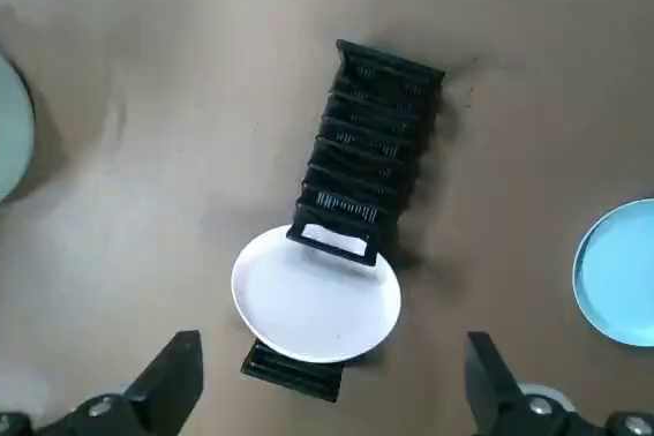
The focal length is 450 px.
* **the white plate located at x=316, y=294 fingertip range:** 13.9 inches
* **the black slotted rack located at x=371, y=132 left/right of gripper:** right
* **gripper approach distance the black slotted rack:** 14.5 inches
* **Up or down in image to aim the fingers at the black slotted rack:** up
